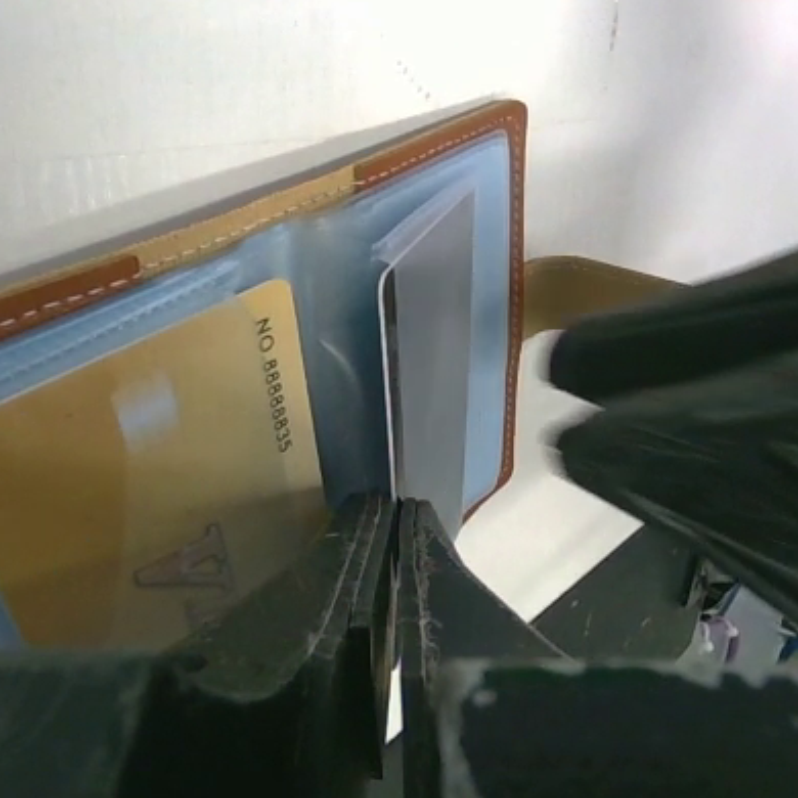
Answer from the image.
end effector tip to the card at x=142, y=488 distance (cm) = 5
